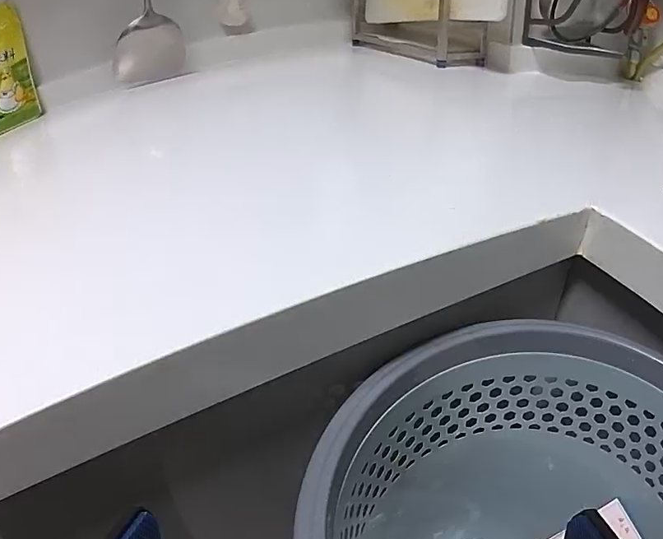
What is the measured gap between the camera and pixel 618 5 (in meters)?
0.57

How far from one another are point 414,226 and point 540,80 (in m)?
0.48

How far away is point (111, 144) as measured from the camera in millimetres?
415

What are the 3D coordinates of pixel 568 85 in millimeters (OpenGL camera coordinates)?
(309, 262, -599)

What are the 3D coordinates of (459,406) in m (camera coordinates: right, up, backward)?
(0.082, -0.086, -0.305)

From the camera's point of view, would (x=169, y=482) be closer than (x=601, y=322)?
Yes

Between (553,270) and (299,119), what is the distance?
0.791 ft

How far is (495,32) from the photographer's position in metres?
0.62

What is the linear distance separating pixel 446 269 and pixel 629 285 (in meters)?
0.13

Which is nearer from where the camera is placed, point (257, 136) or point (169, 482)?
point (169, 482)

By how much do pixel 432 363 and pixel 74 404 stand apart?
0.612 feet

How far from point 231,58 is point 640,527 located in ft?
2.47

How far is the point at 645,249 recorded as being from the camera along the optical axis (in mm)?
258

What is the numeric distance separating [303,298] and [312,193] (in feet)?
0.33

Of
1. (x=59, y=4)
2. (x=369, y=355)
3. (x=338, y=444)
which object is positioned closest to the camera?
(x=338, y=444)

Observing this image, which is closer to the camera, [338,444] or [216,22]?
[338,444]

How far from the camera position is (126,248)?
0.26 metres

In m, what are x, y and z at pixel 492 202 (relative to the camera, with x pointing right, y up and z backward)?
(0.092, 0.041, -0.283)

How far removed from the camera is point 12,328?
206mm

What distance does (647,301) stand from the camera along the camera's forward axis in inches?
11.03

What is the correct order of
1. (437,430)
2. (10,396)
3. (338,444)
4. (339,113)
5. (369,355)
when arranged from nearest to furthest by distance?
(10,396) → (338,444) → (369,355) → (437,430) → (339,113)

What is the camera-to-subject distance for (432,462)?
1.056 ft

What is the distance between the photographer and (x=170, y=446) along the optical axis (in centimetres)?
21.9
